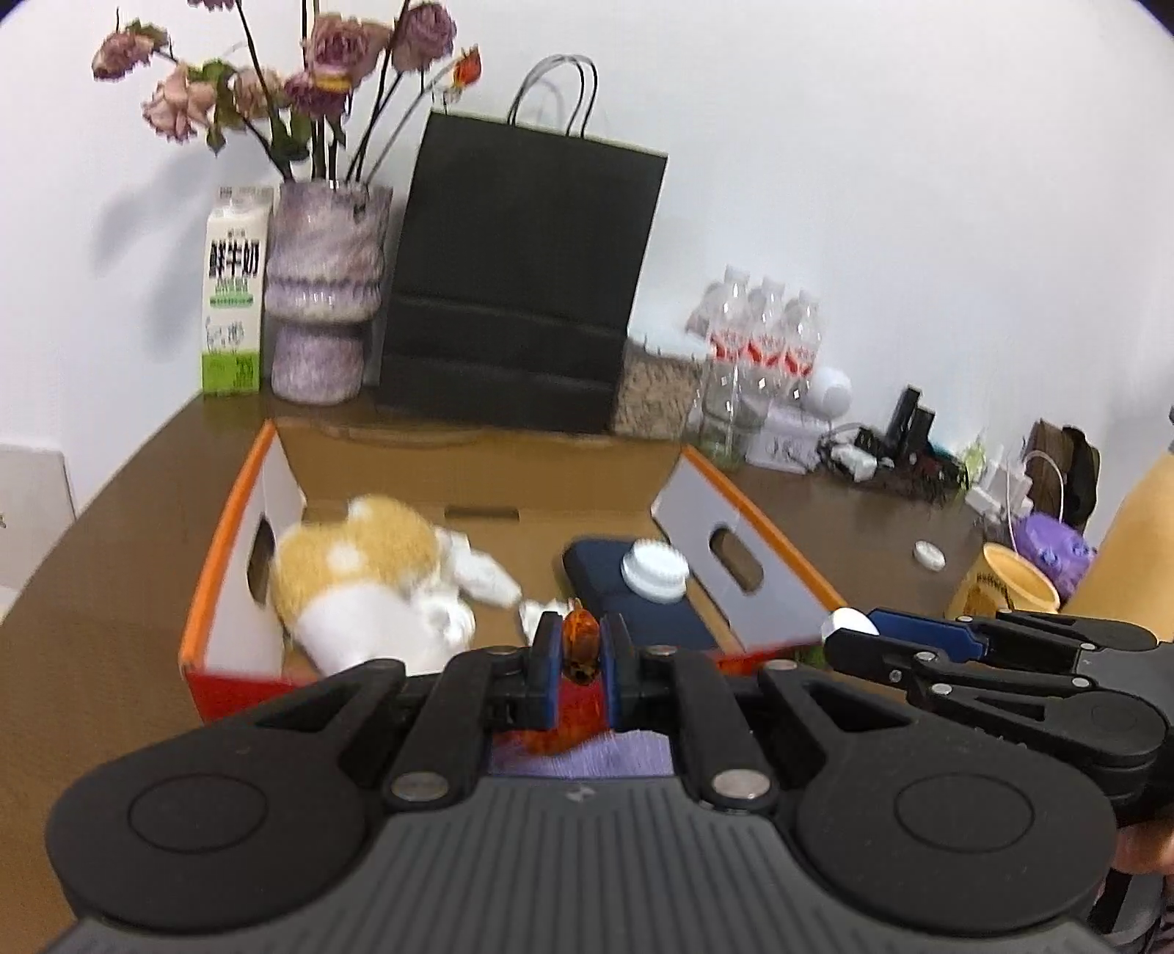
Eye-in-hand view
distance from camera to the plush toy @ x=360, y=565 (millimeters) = 257
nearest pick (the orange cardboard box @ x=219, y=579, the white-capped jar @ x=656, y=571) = orange cardboard box
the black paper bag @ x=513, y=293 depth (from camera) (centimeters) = 53.6
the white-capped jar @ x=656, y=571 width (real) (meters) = 0.042
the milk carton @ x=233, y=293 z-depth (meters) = 0.475
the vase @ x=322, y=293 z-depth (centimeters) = 47.9
